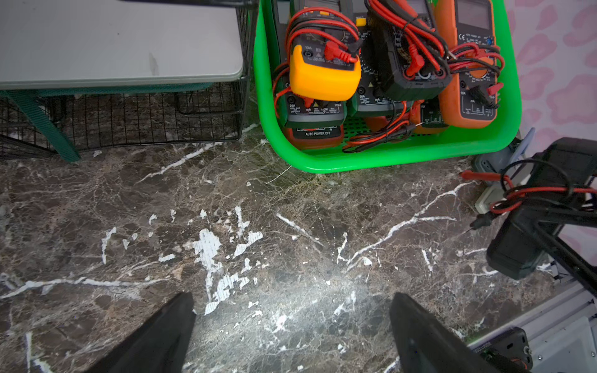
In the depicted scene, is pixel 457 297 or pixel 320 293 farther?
pixel 457 297

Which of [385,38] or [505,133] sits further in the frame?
[505,133]

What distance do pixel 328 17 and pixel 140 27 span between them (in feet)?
0.560

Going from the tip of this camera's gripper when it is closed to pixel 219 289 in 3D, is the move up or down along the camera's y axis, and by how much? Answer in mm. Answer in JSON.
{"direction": "down", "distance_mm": 80}

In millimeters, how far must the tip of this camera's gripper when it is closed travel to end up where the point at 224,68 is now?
142

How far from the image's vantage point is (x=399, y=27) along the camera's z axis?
0.688ft

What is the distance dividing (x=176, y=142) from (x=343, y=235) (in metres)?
0.269

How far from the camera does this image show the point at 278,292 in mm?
299

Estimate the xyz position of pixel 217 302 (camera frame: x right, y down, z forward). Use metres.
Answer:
(-0.099, 0.147, 0.280)

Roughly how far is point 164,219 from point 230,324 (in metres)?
0.157

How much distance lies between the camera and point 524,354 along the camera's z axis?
1.252 feet

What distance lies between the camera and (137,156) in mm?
271

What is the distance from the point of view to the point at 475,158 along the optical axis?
39.3cm

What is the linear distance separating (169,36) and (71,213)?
25.0 centimetres

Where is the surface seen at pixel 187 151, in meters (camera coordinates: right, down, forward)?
(-0.141, -0.044, 0.285)

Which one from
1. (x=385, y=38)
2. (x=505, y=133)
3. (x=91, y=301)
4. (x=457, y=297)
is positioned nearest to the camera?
(x=385, y=38)

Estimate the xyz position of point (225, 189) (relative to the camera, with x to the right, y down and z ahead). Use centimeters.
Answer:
(-9.2, 0.5, 29.3)

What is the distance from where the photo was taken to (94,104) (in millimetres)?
264

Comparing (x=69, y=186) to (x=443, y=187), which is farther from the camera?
(x=443, y=187)

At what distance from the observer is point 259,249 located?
0.975 ft

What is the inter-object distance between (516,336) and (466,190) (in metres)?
0.264

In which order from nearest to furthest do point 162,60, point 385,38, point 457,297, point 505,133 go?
1. point 162,60
2. point 385,38
3. point 505,133
4. point 457,297

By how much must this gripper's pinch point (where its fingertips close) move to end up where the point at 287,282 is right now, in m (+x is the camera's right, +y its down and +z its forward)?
(-0.006, 0.080, 0.208)

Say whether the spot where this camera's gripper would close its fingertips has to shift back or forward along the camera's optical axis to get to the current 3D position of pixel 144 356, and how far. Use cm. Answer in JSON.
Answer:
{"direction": "back", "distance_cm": 3.1}

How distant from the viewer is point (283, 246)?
30.5 cm

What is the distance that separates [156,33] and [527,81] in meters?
0.727

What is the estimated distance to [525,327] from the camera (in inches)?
15.75
